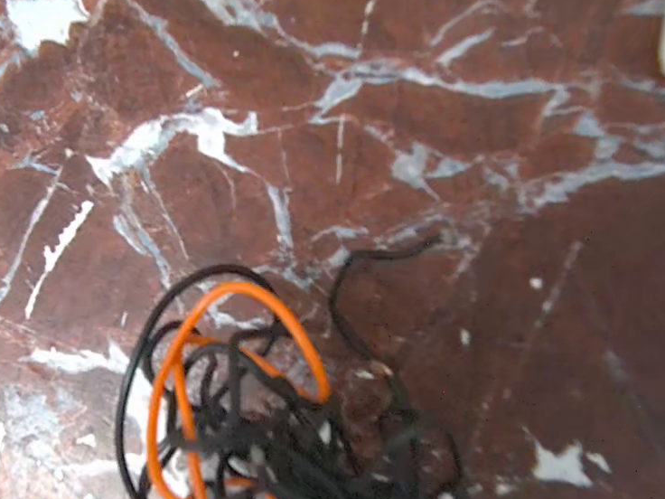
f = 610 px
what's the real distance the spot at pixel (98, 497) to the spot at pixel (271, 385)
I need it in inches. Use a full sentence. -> The real-world distance between the spot at pixel (98, 497) and the spot at pixel (271, 385) is approximately 2 in.
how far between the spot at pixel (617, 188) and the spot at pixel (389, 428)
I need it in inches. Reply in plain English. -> Straight-line distance, the spot at pixel (617, 188) to the spot at pixel (389, 428): 3 in.
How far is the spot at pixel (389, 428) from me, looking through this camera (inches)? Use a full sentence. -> The camera's distance to the spot at pixel (389, 428) comes out to 5 in.
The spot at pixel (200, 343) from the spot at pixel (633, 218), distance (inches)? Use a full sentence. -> The Euclidean distance from the spot at pixel (200, 343) to the spot at pixel (633, 218) measures 4 in.
